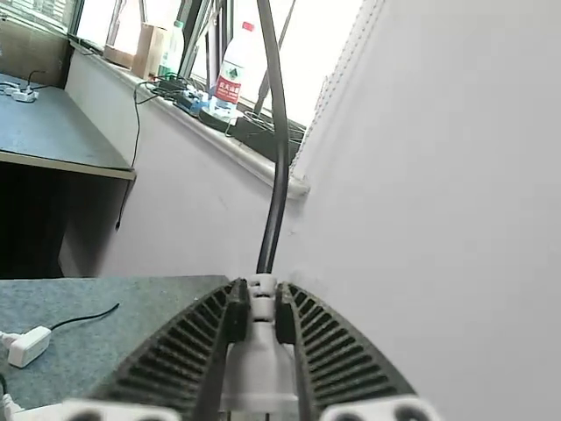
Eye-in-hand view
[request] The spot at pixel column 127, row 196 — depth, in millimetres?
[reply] 1150 millimetres
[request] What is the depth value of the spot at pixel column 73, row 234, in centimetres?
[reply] 144.2 centimetres
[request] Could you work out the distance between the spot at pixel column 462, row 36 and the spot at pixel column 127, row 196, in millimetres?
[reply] 954 millimetres
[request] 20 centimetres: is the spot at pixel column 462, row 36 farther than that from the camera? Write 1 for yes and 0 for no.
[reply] 1
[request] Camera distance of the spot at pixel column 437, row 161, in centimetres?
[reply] 53.5 centimetres
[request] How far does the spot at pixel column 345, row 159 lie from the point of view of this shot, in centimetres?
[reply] 64.4 centimetres
